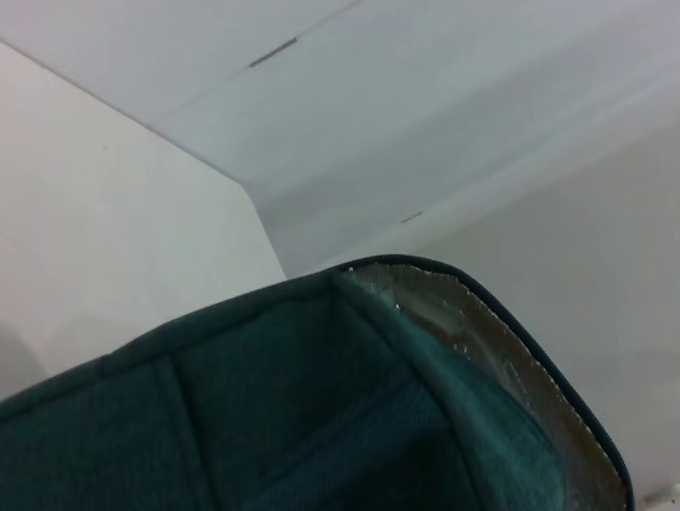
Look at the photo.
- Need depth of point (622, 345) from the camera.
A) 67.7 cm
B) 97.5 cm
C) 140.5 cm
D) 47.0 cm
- C
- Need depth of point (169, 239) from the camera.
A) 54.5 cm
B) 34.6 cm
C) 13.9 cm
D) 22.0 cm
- A
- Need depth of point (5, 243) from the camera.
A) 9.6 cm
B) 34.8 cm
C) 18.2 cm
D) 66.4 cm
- B
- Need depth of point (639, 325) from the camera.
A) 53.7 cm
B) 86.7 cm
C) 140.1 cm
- C
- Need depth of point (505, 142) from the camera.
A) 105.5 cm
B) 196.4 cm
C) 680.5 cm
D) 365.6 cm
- A
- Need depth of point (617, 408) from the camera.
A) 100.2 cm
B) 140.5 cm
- B
